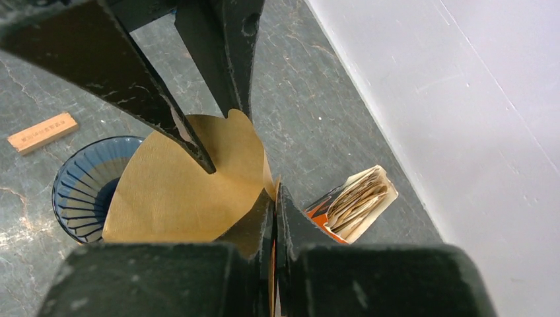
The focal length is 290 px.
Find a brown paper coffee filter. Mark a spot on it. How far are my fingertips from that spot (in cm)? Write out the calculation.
Where the fingertips would meet: at (275, 191), depth ≈ 15.0 cm
Brown paper coffee filter: at (175, 204), depth ≈ 15.2 cm
Ahead = object depth − fingertip depth = 15.2 − 15.0 = 0.2 cm
Right of the fingertips ≈ -5.3 cm
Down from the fingertips ≈ 0.7 cm
Distance = √(ahead² + right² + down²) = √(0.2² + (-5.3)² + 0.7²) = 5.3 cm
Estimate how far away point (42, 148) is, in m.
0.39
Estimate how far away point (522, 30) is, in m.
0.45
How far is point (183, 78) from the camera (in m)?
0.51
